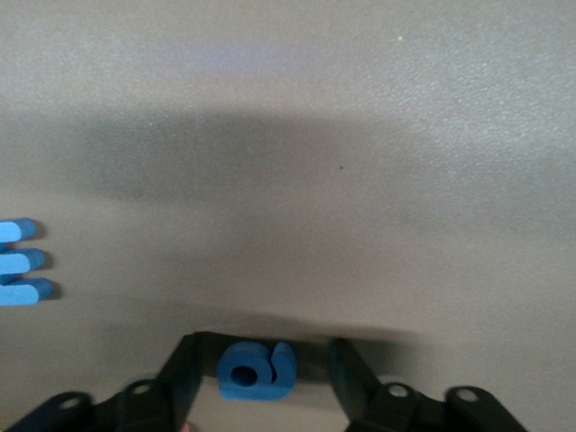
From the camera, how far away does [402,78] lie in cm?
12.1

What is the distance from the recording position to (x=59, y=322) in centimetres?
16.1

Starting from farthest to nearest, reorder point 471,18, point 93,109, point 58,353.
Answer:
point 58,353, point 93,109, point 471,18

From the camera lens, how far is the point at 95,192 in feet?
0.473

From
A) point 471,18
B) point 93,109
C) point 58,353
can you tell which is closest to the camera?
point 471,18

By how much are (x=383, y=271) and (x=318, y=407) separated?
2.68 inches

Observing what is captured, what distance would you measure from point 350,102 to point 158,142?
7.3 cm

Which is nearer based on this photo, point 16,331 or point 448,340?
point 448,340

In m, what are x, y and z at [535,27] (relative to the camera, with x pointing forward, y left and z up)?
(0.113, -0.079, 0.060)

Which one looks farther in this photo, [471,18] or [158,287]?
[158,287]

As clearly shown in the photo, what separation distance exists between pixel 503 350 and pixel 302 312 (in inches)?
3.15

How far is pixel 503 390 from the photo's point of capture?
0.142 meters

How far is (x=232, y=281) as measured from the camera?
0.146 meters

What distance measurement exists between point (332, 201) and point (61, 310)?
0.129m

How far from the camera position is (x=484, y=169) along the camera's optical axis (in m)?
0.125

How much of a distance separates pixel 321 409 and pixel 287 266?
0.067 meters

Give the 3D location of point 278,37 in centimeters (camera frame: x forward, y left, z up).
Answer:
(12.3, 0.3, 6.1)

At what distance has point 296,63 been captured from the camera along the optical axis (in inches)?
4.89

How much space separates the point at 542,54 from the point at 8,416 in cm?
27.3

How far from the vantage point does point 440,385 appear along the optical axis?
0.476ft

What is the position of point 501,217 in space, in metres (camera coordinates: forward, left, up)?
(0.128, -0.077, -0.001)

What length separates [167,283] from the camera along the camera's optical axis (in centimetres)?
14.9

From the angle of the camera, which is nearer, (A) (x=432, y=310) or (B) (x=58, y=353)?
(A) (x=432, y=310)
